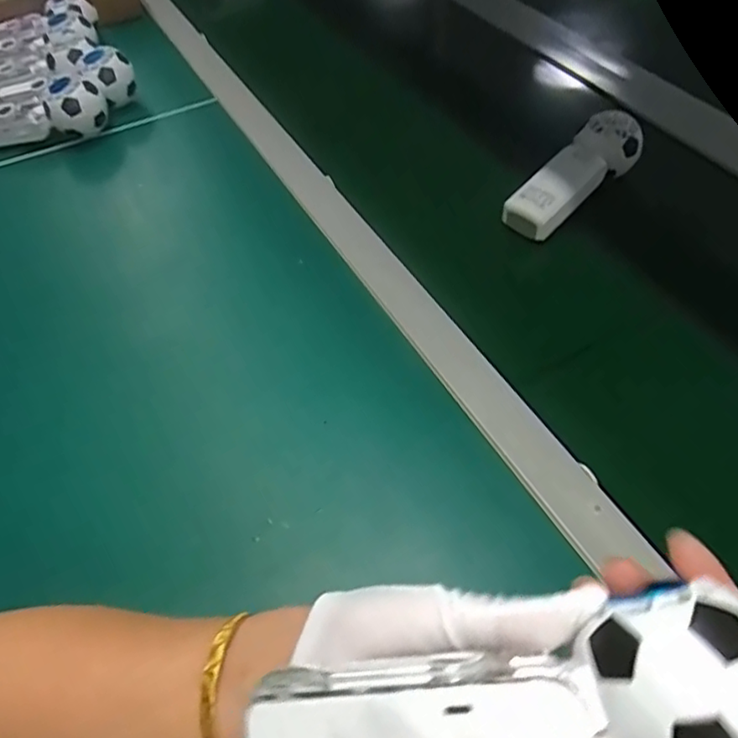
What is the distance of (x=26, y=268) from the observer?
61.4 centimetres

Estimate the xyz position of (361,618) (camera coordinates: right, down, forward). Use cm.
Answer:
(-0.3, 9.7, 23.3)

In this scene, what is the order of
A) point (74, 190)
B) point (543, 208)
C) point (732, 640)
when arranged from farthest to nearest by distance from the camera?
point (74, 190), point (543, 208), point (732, 640)

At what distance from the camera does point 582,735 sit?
0.186 meters

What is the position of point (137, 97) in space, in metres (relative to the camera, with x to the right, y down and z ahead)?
(-0.281, -0.328, 0.724)

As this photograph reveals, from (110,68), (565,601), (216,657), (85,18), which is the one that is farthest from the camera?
(85,18)

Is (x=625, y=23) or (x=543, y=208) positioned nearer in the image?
(x=543, y=208)

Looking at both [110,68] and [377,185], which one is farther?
[377,185]

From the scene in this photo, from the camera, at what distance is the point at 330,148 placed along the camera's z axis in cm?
146.2

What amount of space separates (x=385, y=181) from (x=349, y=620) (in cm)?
164.3

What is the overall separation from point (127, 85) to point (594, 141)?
0.529m

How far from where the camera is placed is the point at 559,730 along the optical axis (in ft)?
0.599

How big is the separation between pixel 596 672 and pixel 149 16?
1020 millimetres

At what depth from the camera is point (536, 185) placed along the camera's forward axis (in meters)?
0.560

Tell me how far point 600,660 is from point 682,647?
2.6 cm

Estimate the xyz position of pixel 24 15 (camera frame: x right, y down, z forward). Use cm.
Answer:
(-44.0, -45.2, 76.4)

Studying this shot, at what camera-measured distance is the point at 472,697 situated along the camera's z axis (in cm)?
18.5

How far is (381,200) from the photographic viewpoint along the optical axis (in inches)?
66.48

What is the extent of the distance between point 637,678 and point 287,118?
1.269 meters

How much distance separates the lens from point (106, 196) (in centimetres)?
60.5

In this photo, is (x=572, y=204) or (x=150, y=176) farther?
(x=150, y=176)

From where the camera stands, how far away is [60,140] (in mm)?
677

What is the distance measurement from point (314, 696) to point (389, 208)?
1652 millimetres
